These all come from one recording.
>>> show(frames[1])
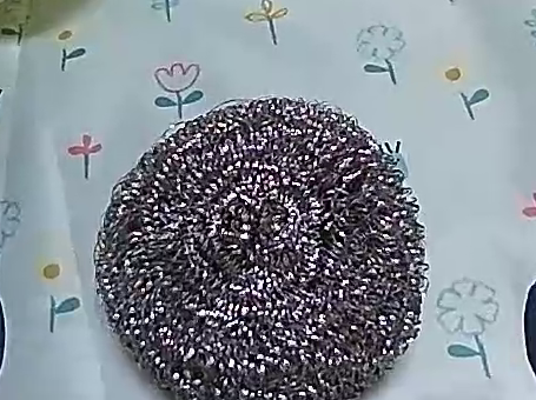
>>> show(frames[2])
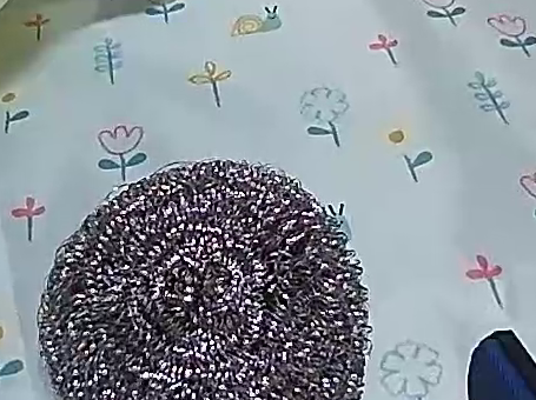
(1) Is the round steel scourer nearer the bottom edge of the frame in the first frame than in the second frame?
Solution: no
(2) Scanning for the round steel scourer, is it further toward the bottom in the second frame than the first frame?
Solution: yes
